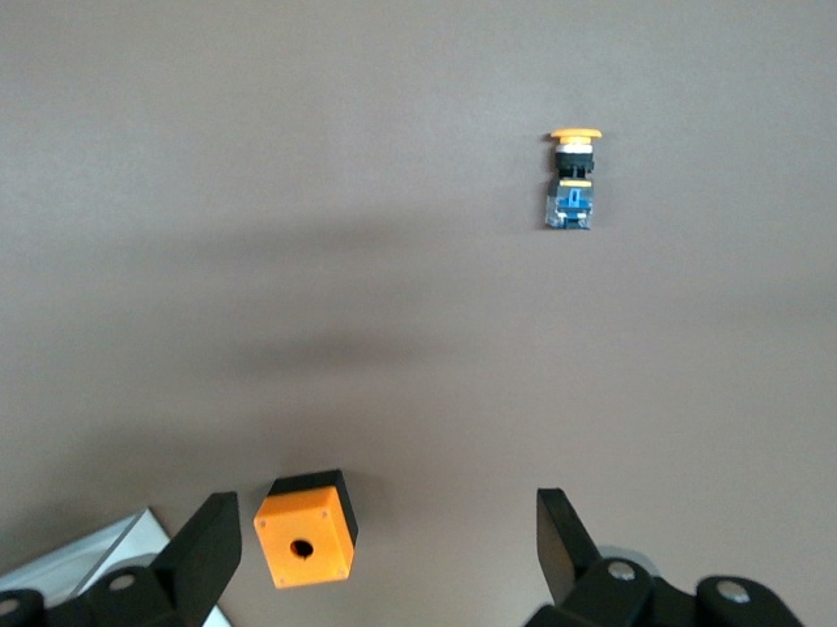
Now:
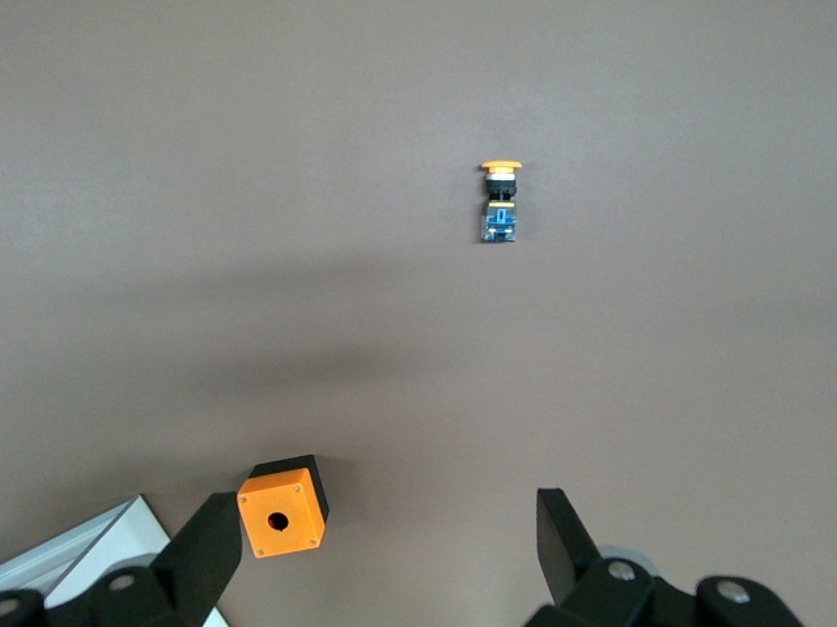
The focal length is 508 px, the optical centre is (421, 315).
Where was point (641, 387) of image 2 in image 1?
[727, 402]
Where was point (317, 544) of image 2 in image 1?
[345, 574]
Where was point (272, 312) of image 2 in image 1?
[295, 308]
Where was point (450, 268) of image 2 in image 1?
[506, 259]
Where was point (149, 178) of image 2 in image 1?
[150, 148]
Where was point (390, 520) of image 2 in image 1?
[427, 542]
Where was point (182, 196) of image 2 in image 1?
[189, 170]
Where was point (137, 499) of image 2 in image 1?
[145, 513]
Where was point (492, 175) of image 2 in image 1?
[564, 147]
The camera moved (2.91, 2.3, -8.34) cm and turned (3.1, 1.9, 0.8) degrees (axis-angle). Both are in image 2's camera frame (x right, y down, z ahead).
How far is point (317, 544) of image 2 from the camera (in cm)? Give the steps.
Same point in image 1: (345, 574)
Lens distortion: small
With the camera's turn undone = (345, 574) rotated by (-3.1, -1.9, -0.8) degrees = (329, 612)
Shift in y = 612 − 544 = 68 px
Pixels from centre = 612 − 315 = 297 px
Depth = (focal length × move down − pixels from centre × move ahead) / shift = (508 × 2.3 − 297 × (-8.34)) / 68 = (1168.4 − (-2476.98)) / 68 = 3645.38 / 68 = 53.6 cm
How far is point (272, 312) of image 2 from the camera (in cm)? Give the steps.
Same point in image 1: (295, 308)
Lens distortion: small
With the camera's turn undone = (295, 308) rotated by (-3.1, -1.9, -0.8) degrees = (277, 337)
Shift in y = 337 − 312 = 25 px
Pixels from centre = 337 − 315 = 22 px
Depth = (focal length × move down − pixels from centre × move ahead) / shift = (508 × 2.3 − 22 × (-8.34)) / 25 = (1168.4 − (-183.48)) / 25 = 1351.88 / 25 = 54.1 cm
